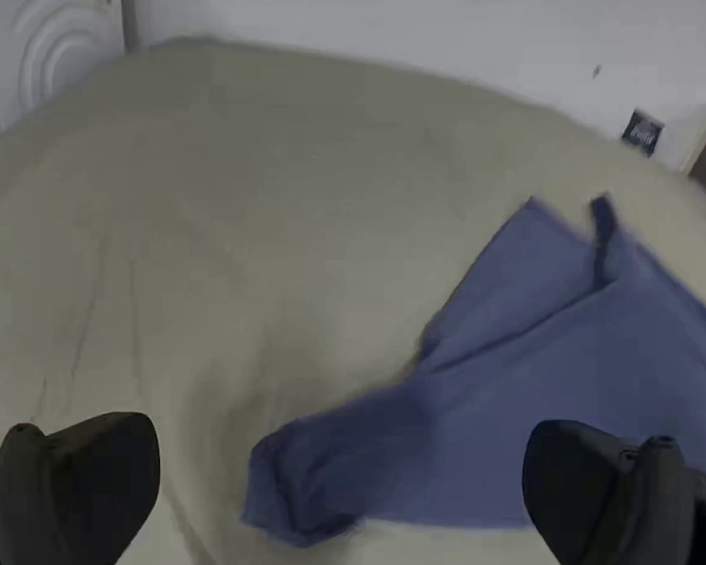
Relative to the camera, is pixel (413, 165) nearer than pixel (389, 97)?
yes
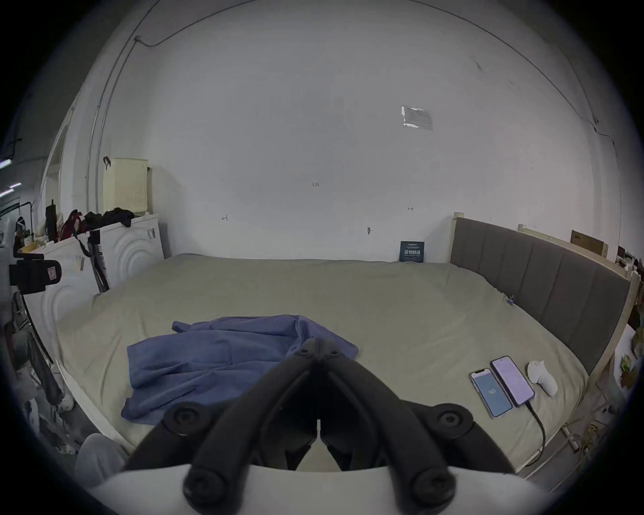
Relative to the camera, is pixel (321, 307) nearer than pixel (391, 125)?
yes
